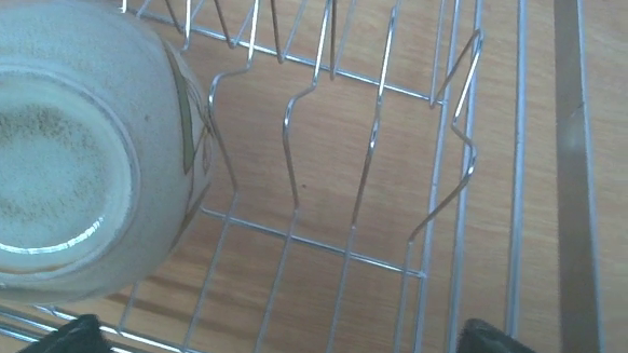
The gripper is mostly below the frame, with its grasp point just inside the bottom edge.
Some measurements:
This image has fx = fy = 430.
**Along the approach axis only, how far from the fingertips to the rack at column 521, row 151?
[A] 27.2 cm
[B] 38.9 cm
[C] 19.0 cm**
C

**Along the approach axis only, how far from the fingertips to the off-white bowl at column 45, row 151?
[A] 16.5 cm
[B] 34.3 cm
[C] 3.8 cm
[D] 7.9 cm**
C

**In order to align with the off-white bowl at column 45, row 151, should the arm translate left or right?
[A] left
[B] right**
A

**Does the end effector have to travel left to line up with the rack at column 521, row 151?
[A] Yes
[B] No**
B

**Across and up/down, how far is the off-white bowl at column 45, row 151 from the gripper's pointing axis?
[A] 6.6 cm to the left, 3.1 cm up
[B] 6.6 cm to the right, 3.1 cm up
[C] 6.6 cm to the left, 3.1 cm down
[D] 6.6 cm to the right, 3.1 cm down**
A

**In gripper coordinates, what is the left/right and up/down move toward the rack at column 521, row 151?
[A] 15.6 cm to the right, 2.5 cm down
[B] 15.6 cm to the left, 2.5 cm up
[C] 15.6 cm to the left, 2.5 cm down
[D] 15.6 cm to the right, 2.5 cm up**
A

